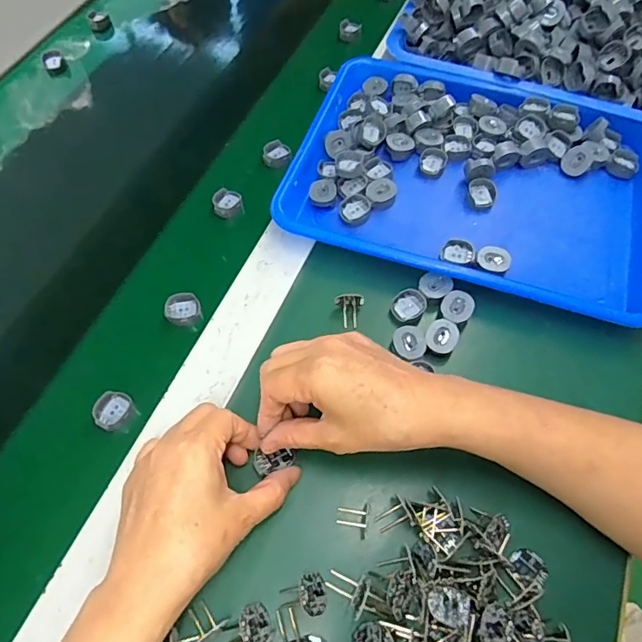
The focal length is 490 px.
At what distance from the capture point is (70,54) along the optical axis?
2.341ft

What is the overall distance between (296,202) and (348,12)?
33.7 cm

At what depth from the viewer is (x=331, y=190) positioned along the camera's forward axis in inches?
18.05

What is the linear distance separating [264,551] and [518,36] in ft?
1.784

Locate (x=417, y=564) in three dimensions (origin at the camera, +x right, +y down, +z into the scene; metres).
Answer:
(0.063, 0.157, 0.318)

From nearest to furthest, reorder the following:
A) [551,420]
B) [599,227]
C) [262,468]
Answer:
[551,420]
[262,468]
[599,227]

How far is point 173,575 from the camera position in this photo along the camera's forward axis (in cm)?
26.0

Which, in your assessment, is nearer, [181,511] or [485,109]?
[181,511]

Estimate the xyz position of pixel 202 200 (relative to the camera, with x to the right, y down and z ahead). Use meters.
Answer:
(-0.118, -0.120, 0.492)

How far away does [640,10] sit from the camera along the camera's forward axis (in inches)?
21.08

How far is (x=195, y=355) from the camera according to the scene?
1.307 ft

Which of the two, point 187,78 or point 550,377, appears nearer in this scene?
point 550,377

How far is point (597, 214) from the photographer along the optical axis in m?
0.458

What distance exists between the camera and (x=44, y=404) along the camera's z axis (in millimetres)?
387

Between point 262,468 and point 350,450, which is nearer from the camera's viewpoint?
point 350,450

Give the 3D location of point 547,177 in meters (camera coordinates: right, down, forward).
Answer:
(0.219, -0.138, 0.476)

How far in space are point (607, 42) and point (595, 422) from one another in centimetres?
40.3

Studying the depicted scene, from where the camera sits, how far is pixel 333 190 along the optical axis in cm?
45.9

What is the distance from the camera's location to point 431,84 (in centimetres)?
51.8

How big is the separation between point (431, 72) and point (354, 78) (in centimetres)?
8.2

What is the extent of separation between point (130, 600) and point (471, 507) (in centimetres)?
22.3

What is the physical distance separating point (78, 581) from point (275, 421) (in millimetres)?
165

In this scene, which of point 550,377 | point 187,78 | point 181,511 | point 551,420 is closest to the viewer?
point 181,511
